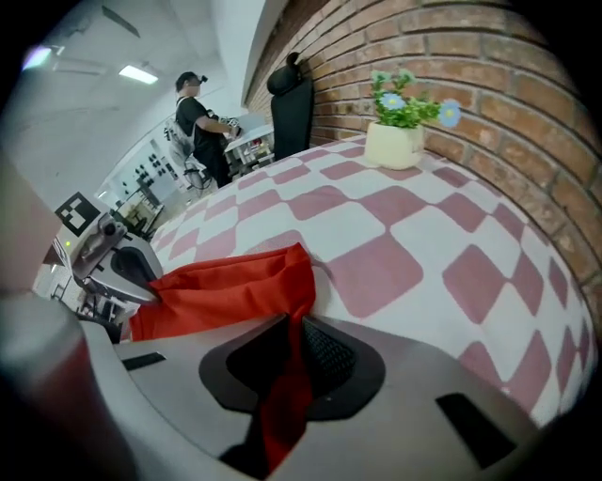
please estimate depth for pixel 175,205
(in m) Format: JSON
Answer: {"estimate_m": 2.777}
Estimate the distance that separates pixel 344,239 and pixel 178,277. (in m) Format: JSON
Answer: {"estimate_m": 0.203}
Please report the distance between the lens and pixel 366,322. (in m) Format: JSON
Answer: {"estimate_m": 0.095}
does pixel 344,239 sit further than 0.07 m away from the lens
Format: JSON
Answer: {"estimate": true}
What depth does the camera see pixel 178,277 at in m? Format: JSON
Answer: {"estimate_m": 0.143}
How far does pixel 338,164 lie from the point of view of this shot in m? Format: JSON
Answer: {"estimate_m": 0.264}
